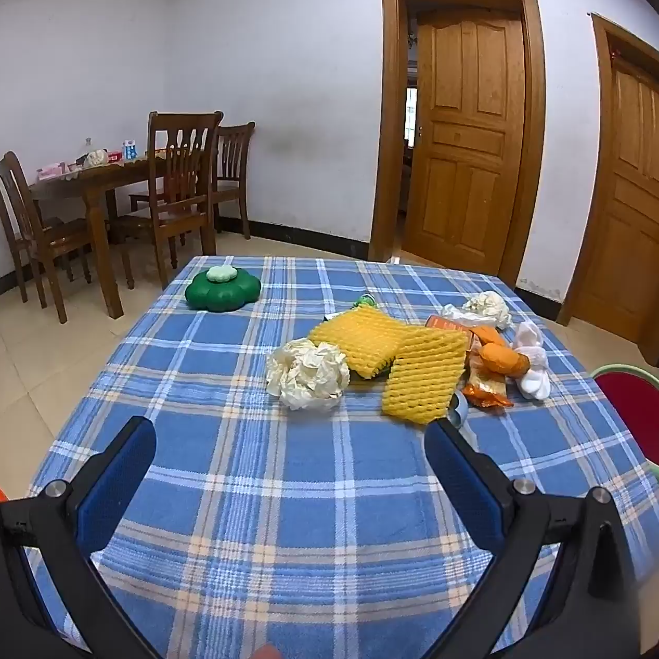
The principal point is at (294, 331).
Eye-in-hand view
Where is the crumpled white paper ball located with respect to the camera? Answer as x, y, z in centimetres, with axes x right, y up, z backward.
[1.1, -3.4, -23.1]
